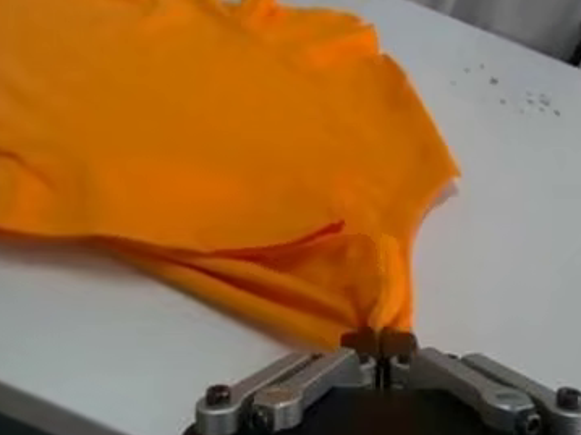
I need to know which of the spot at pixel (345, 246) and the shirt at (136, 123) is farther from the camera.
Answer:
The shirt at (136, 123)
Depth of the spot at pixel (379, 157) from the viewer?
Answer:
Around 13.8 inches
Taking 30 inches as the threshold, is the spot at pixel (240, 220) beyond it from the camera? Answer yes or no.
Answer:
No
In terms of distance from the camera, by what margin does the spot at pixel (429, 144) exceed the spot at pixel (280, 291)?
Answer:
Around 3.7 inches
